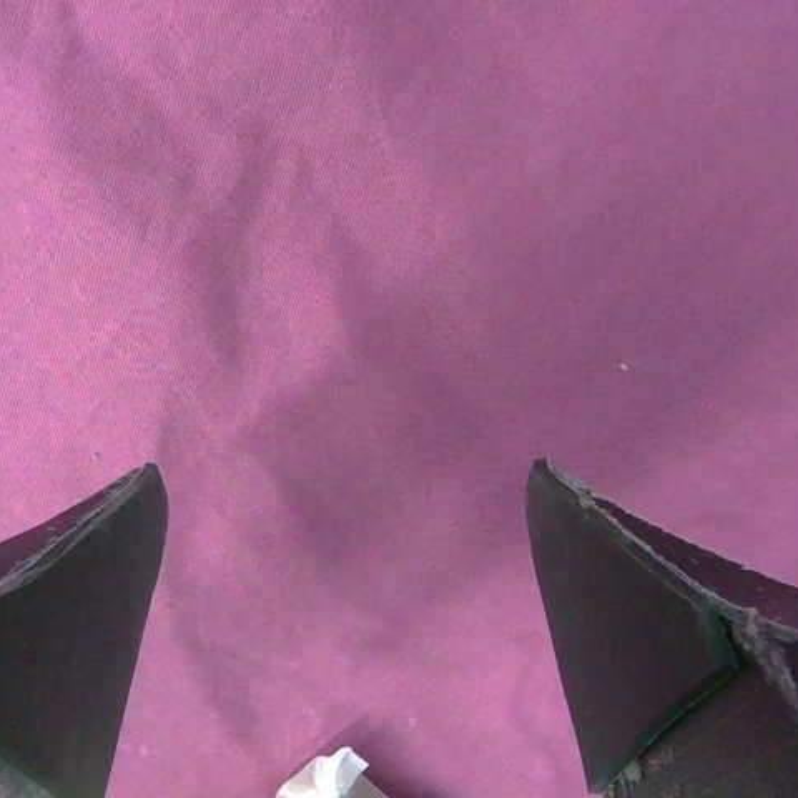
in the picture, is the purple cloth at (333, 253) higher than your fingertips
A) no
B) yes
B) yes
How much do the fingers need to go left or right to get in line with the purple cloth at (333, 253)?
3 mm left
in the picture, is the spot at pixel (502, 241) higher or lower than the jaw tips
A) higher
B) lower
A) higher
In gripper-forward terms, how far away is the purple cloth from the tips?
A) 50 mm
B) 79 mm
A) 50 mm
